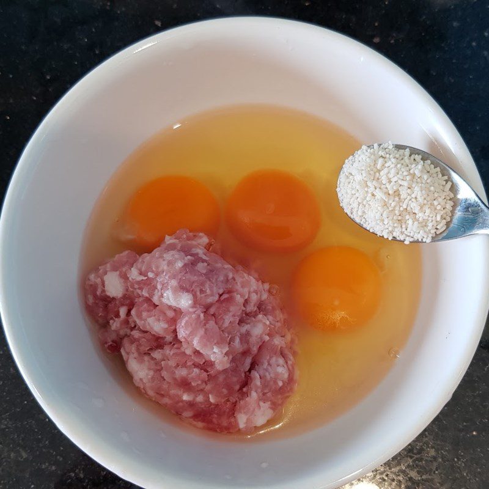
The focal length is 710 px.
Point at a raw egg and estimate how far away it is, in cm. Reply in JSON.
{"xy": [169, 211], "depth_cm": 29.4}
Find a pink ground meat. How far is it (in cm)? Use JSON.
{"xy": [195, 332], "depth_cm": 25.4}
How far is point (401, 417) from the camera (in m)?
0.244
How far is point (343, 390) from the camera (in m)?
0.287
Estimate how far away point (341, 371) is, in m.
0.291
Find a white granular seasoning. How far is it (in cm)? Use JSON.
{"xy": [395, 194], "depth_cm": 25.9}
